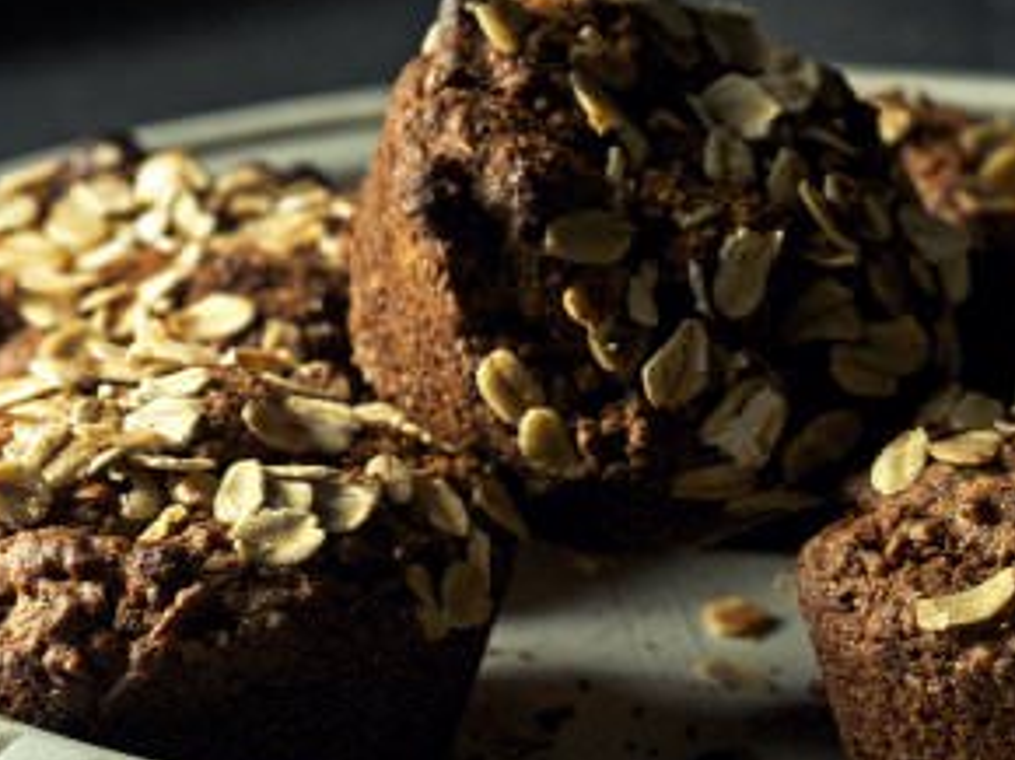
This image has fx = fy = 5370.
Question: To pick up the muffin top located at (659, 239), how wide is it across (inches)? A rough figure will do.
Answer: 3

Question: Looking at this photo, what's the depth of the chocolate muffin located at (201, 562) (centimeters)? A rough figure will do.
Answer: 59

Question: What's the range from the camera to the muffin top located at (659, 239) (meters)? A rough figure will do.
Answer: 0.62

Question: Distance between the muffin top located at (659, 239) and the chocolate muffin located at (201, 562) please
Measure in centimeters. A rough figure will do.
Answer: 7

